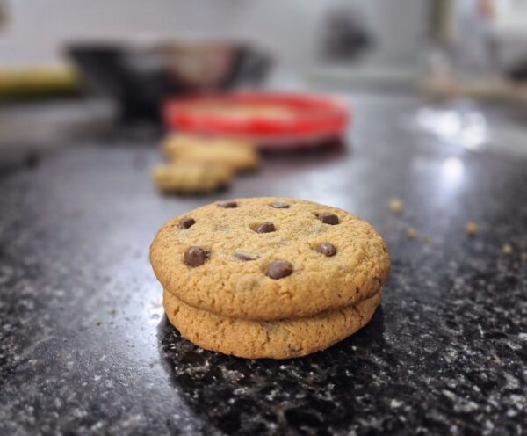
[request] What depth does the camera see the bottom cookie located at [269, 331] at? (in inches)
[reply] Approx. 8.7 inches
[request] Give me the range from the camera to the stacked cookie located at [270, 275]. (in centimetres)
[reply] Approx. 21.9 centimetres
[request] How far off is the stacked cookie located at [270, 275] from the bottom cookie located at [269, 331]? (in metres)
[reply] Approx. 0.016 metres
